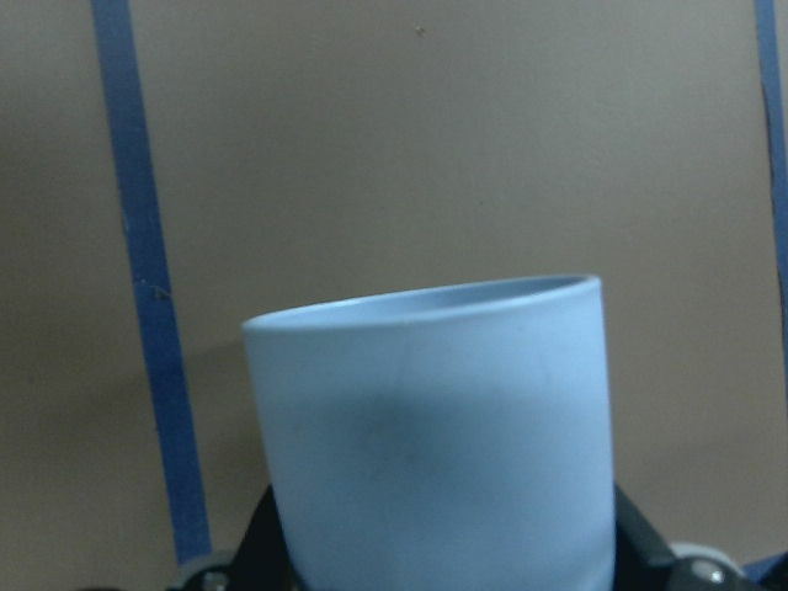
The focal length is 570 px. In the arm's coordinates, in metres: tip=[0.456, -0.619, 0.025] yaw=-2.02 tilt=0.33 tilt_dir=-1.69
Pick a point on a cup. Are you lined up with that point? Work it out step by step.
Cup: pixel (436, 419)
Spot straight below the gripper: (408, 476)
Offset right in the image ~ -0.025 m (measured in the arm's xy plane; from this camera angle, the point appears right of the landing spot)
Offset up in the image ~ 0.038 m
Image right, in the arm's axes = (cos(yaw), sin(yaw)) = (cos(-2.02), sin(-2.02)) = (-0.434, -0.901)
Image up, in the arm's axes = (-sin(yaw), cos(yaw)) = (0.901, -0.434)
Move = offset right * image right + offset up * image up = -0.025 * (-0.434, -0.901) + 0.038 * (0.901, -0.434) = (0.045, 0.006) m
Goal = tip + move = (0.456, -0.619) + (0.045, 0.006) = (0.501, -0.613) m
Length of the move = sqrt(0.045**2 + 0.006**2) = 0.045 m
Lined up (within 0.02 m)? 0.045 >= 0.02, so no
